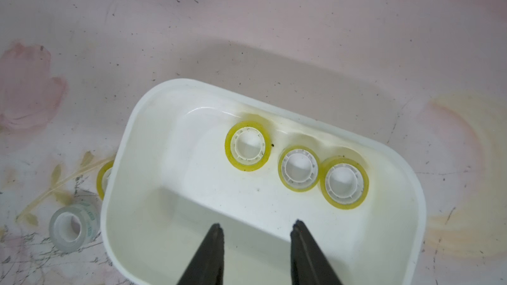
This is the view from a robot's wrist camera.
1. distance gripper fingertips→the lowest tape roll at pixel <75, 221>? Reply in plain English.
Around 10.7 inches, I'd say.
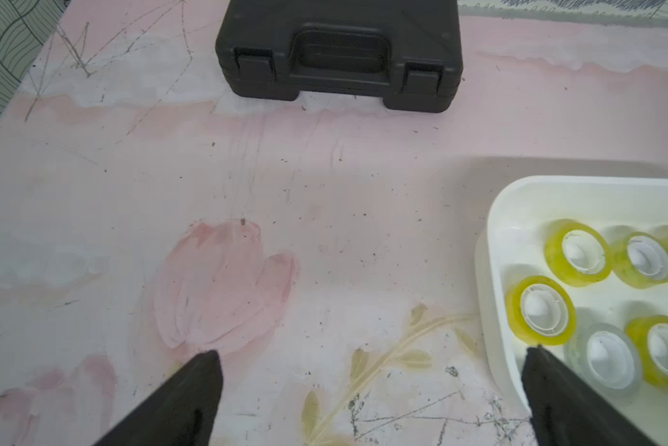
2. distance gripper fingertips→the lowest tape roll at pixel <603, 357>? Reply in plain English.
Around 9.6 inches, I'd say.
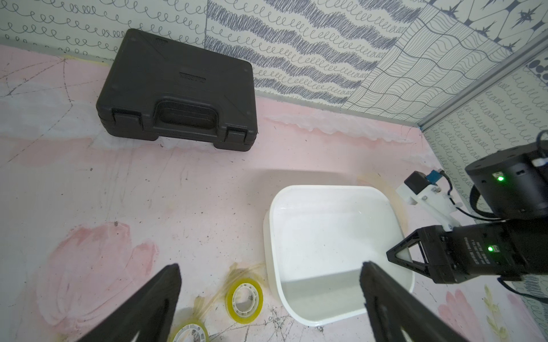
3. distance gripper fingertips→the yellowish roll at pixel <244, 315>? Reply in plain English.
Around 8.0 inches, I'd say.
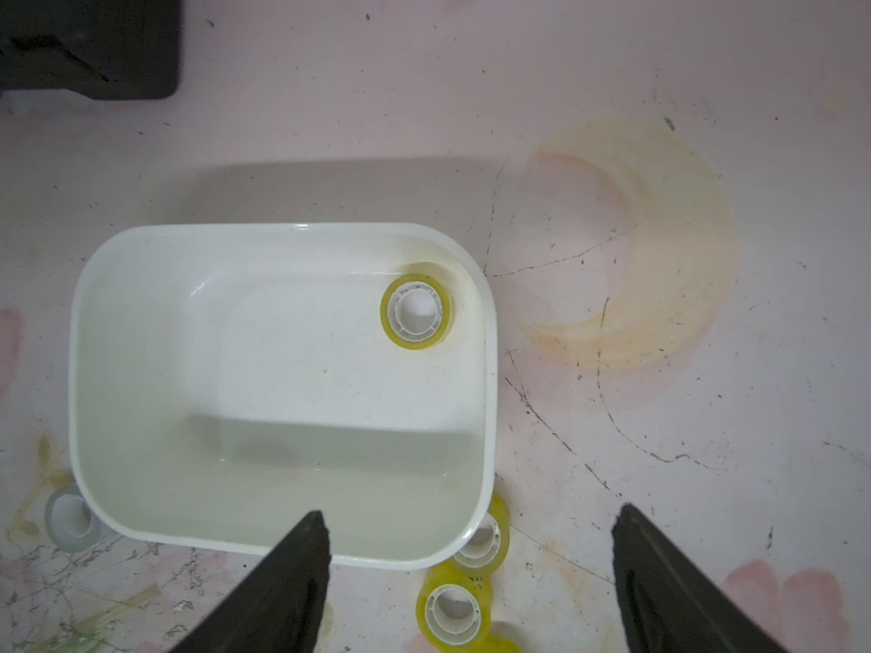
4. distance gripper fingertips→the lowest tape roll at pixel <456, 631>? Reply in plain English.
Around 7.7 inches, I'd say.
